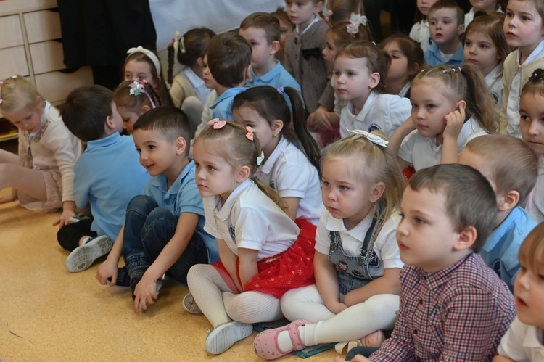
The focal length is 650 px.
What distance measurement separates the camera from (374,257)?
1.78 meters

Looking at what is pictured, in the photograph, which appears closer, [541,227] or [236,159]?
[541,227]

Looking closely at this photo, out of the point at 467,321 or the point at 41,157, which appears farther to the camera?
the point at 41,157

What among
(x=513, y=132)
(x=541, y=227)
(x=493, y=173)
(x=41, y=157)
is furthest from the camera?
(x=41, y=157)

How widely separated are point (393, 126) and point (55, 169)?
5.11 ft

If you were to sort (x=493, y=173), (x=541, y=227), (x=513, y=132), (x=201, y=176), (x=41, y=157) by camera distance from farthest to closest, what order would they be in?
(x=41, y=157), (x=513, y=132), (x=201, y=176), (x=493, y=173), (x=541, y=227)

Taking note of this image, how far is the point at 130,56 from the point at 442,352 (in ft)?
7.97

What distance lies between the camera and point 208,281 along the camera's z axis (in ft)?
6.74

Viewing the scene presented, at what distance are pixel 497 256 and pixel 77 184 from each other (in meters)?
1.64

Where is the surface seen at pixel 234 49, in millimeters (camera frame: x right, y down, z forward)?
(-155, -546, 2713)

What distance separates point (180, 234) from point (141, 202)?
0.22 metres

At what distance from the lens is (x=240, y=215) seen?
1929 mm

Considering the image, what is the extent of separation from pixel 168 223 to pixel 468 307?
114 cm

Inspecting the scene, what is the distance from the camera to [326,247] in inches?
73.5

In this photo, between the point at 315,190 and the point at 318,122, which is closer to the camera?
the point at 315,190

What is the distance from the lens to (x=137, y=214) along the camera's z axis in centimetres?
225

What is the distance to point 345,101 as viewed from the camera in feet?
8.99

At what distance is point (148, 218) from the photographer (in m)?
2.18

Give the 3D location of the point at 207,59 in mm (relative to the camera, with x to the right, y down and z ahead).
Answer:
(-282, -526, 2834)

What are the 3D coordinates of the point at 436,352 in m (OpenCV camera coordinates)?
(0.35, 0.37, 1.40)

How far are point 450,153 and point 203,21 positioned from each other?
2.40 m

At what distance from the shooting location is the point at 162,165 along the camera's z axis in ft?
7.34

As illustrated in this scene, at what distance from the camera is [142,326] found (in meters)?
2.05
